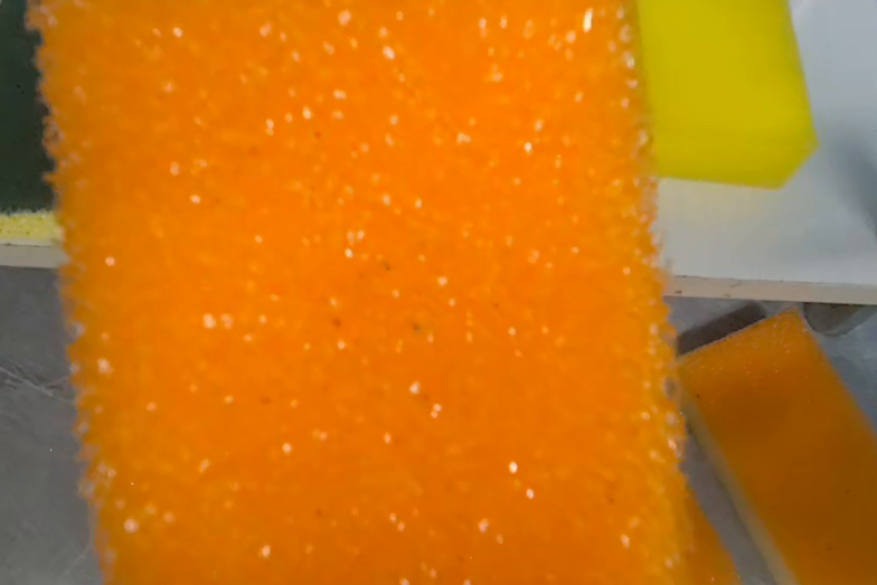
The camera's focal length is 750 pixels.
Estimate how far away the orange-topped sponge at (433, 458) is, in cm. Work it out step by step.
Actual size ≈ 6.8 cm
Endpoints: (89, 497), (682, 430)
Apparent size = √((682 - 89)² + (497 - 430)²) = 597 px
Distance = focal length × actual size / apparent size = 750 × 6.8 / 597 = 8.5 cm
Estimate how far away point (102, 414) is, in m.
0.082
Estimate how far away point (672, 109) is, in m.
0.303
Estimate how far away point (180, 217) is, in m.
0.080
